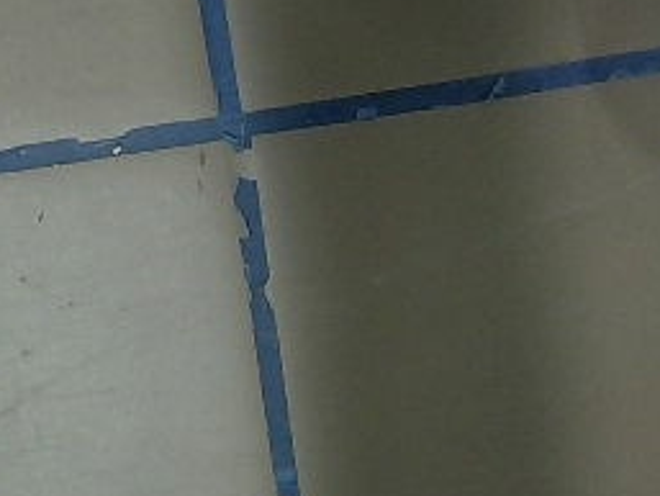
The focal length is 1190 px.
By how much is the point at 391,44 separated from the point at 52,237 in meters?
0.157

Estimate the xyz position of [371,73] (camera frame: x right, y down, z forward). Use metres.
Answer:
(0.016, -0.069, 0.474)

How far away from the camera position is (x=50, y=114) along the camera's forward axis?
1.526 feet

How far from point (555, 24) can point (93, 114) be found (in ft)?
0.605

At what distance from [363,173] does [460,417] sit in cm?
11.6

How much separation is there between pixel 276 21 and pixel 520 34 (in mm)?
95

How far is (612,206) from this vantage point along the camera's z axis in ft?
1.639

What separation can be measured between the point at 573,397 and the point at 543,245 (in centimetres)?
7.0

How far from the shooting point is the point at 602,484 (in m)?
0.535

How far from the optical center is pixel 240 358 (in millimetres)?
503

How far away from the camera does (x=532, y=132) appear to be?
19.19 inches

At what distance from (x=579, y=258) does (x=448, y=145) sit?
74 mm

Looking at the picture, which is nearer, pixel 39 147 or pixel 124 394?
pixel 39 147

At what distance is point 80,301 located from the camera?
0.489 m

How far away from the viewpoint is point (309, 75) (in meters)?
0.472

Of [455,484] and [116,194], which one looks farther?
[455,484]

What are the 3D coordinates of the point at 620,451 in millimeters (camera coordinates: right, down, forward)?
(124, 88, 532)

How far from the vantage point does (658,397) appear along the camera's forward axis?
1.726 feet

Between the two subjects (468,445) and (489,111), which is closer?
(489,111)

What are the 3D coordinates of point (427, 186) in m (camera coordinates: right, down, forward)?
(0.039, -0.025, 0.489)

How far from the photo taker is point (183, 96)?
46.9 centimetres
